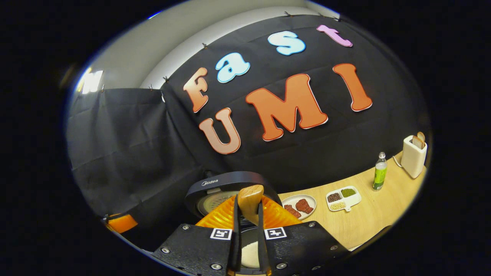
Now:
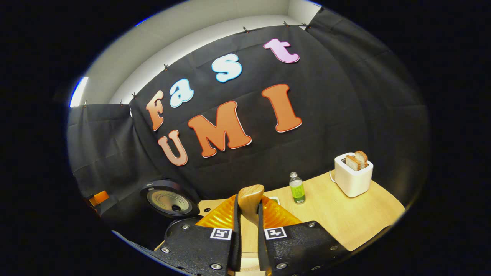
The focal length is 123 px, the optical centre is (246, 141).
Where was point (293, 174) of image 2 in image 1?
[381, 155]
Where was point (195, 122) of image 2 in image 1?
[255, 97]
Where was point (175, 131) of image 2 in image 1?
[227, 109]
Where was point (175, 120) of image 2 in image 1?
[225, 97]
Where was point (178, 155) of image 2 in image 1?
[227, 141]
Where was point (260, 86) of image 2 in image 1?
[328, 62]
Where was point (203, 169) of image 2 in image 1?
[261, 157]
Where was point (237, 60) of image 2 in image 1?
[296, 37]
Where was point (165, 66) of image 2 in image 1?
[205, 45]
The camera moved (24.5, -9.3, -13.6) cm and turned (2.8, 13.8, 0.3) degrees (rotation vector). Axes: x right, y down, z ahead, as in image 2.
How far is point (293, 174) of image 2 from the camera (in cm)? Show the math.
Same point in image 1: (381, 155)
Lens distortion: too large to triangulate
Depth by eye ~ 49.9 cm
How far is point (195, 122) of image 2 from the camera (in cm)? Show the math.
Same point in image 1: (255, 97)
Lens distortion: too large to triangulate
Depth by eye ~ 77.6 cm
